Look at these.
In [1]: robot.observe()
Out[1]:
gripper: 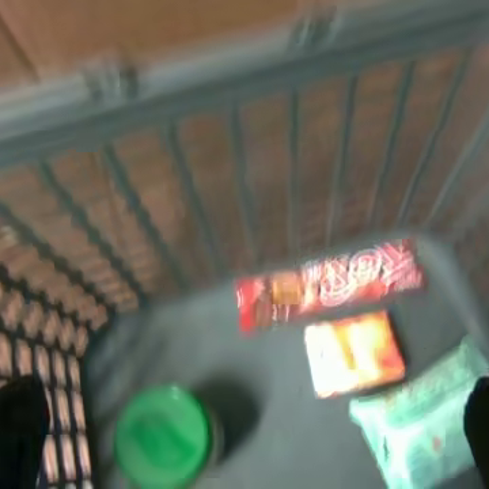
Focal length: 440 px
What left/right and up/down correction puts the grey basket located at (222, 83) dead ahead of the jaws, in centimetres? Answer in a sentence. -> The move is 1.5 centimetres to the left and 4.7 centimetres up.
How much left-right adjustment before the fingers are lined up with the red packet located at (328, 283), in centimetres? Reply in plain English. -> Roughly 6.9 centimetres to the right for the red packet located at (328, 283).
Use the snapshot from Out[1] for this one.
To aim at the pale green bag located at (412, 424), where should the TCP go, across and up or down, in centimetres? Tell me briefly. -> About 12.3 centimetres to the right and 20.0 centimetres down.
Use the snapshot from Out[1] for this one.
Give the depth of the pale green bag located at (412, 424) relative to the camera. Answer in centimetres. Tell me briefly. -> It's 33.8 centimetres away.
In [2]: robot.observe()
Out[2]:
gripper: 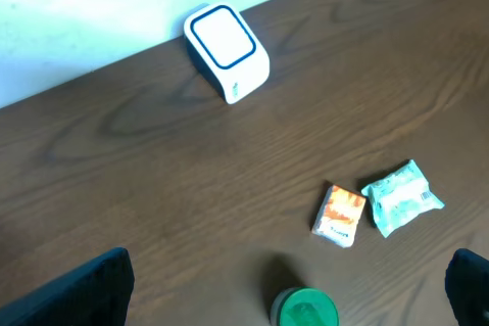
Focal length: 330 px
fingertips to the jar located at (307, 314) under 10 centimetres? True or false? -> False.
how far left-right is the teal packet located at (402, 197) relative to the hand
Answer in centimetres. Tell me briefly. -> Something like 17.1 centimetres to the right.
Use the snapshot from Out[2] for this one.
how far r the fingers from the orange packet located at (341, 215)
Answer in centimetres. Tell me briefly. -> Around 37.5 centimetres to the orange packet located at (341, 215).
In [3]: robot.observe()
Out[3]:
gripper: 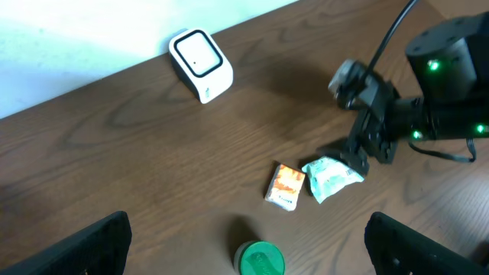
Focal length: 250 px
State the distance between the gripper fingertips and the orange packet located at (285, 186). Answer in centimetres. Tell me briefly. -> About 37.5 centimetres.
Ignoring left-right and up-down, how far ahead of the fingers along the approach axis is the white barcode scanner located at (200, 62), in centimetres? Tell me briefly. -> 42.3 centimetres or so.
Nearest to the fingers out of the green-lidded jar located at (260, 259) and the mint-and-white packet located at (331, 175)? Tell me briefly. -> That's the green-lidded jar.
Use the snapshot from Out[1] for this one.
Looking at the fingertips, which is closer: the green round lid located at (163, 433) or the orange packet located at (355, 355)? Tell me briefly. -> the green round lid
